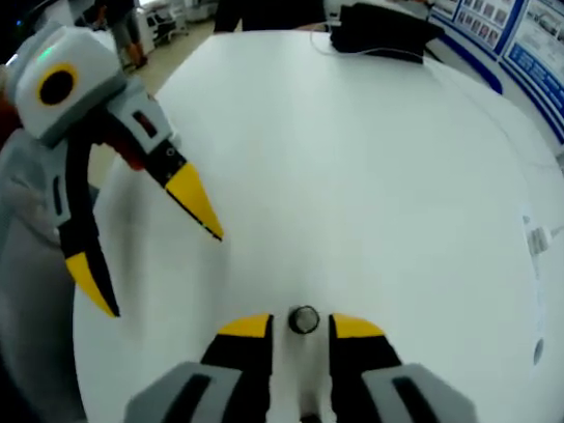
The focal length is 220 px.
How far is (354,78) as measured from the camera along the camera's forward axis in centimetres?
28.6

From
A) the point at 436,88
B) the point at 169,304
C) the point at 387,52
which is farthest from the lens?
the point at 387,52

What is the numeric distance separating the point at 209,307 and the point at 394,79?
0.421 meters

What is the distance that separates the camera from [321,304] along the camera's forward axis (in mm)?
150

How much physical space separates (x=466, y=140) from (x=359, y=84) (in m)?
0.190

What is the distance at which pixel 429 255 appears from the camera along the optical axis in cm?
16.2

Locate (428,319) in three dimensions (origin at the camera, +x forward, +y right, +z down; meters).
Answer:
(0.137, 0.122, 0.093)

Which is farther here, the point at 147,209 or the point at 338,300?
the point at 147,209

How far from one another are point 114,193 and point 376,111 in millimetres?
341

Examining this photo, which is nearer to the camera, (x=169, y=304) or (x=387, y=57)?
(x=169, y=304)

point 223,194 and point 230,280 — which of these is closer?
point 230,280

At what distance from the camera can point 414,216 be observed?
0.591 feet

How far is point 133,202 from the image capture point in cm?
19.2

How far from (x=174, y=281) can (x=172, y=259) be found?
0.062ft

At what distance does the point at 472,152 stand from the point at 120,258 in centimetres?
45.8

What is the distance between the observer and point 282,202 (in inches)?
7.42

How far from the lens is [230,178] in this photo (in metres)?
0.201

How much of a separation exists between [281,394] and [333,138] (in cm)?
24.5

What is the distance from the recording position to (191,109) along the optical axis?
0.831 feet

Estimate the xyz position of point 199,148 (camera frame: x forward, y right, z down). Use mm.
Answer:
(219, -91, -68)

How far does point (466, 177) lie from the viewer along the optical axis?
201 millimetres

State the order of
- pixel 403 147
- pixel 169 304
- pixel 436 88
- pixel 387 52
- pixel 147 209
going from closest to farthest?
1. pixel 169 304
2. pixel 147 209
3. pixel 403 147
4. pixel 436 88
5. pixel 387 52

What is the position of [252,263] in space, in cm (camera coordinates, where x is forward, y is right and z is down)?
(16.5, -2.3, 4.0)
